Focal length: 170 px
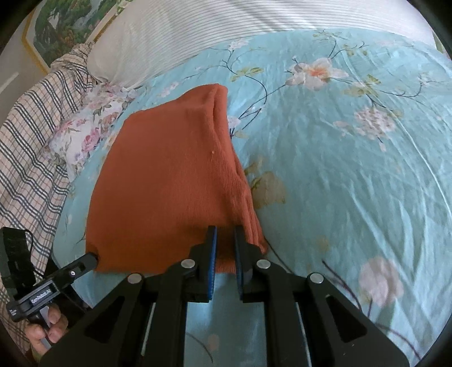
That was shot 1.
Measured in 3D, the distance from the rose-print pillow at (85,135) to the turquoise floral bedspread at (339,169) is 0.733 m.
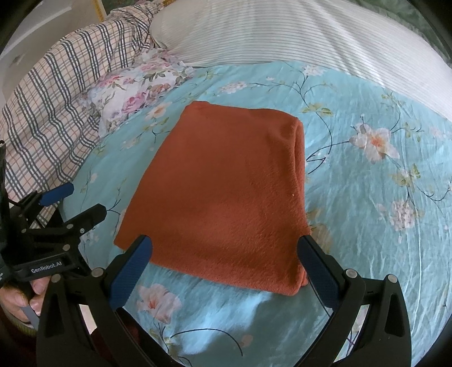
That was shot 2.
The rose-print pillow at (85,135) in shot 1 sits 0.480 m from the camera.
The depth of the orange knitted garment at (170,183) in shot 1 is 0.160 m.
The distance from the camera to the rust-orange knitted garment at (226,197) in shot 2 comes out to 0.198 m.
